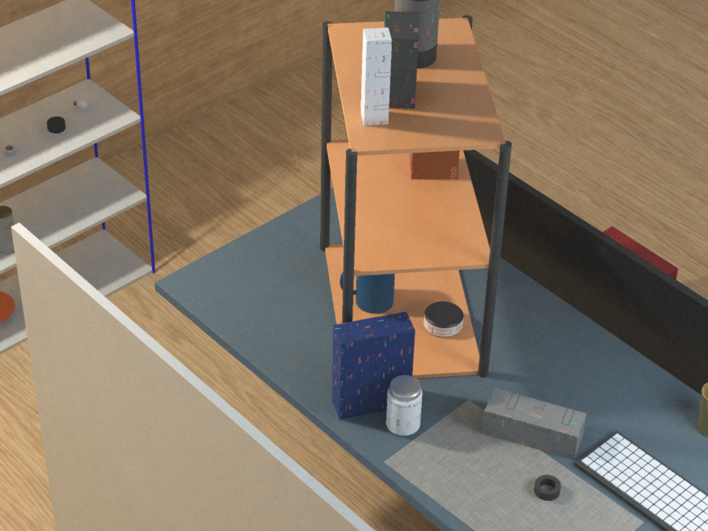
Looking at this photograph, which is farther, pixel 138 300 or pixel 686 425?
pixel 138 300

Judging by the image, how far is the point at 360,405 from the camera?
3.381 metres

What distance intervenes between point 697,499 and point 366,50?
3.563 ft

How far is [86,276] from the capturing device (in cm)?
489.4

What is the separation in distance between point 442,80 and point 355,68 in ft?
0.574

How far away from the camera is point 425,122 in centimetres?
315.2

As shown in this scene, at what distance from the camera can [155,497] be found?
3368 millimetres

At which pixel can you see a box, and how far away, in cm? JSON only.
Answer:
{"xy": [369, 362], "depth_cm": 330.8}

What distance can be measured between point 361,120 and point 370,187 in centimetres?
34.6

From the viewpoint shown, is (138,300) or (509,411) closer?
(509,411)

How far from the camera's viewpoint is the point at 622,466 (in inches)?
129.45

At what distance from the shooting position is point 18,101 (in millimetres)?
4959

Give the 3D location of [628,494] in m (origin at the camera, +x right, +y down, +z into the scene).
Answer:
(0.537, 0.448, 3.233)

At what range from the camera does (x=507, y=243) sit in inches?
151.69

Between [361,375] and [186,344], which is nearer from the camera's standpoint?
[361,375]

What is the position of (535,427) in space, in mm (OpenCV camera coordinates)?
(362, 323, 3303)

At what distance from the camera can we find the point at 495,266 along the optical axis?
10.801 feet

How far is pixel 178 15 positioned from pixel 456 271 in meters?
1.878
